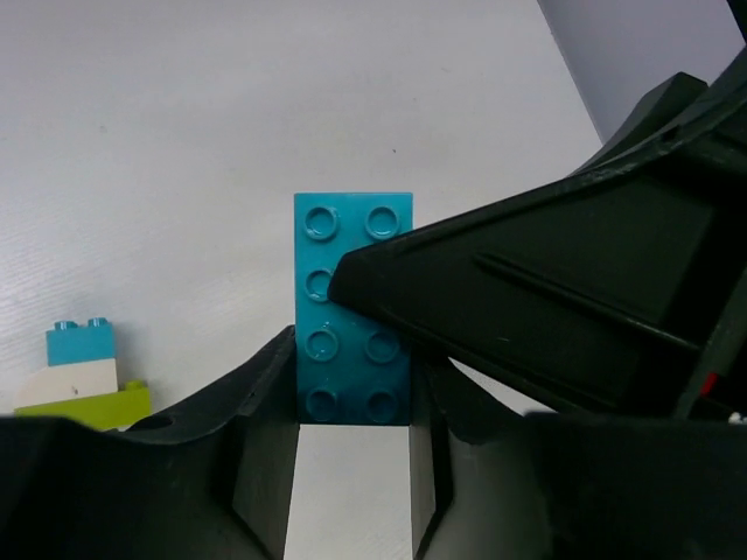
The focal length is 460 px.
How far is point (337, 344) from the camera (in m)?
0.12
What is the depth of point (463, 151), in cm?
43.1
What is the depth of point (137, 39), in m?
0.31
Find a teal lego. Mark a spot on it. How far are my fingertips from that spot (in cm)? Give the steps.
Where the fingertips would meet: pixel (351, 339), depth ≈ 14.9 cm
Teal lego: pixel (74, 343), depth ≈ 24.6 cm
Ahead = object depth − fingertip depth = 24.6 − 14.9 = 9.7 cm
Right of the fingertips ≈ -15.5 cm
Down from the fingertips ≈ 1.4 cm
Distance = √(ahead² + right² + down²) = √(9.7² + (-15.5)² + 1.4²) = 18.3 cm
